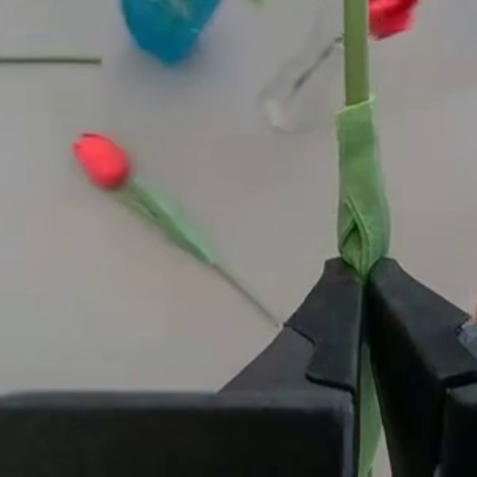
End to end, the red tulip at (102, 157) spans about 49 millimetres.
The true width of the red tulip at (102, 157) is 31 millimetres.
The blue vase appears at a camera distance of 405 millimetres.
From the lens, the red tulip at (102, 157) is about 412 millimetres away.
